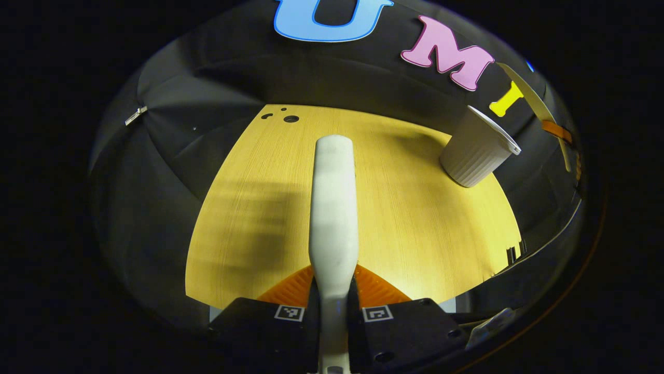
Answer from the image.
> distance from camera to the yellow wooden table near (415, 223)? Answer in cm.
I'd say 32.8 centimetres.
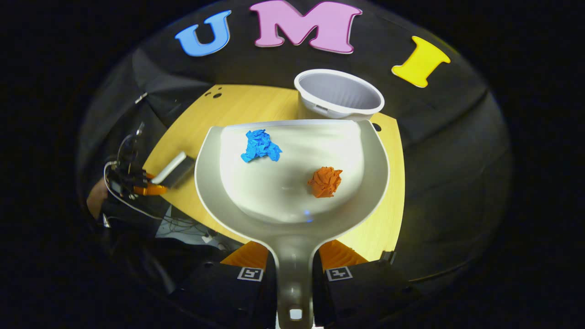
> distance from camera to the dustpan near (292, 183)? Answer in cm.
I'd say 15.9 centimetres.
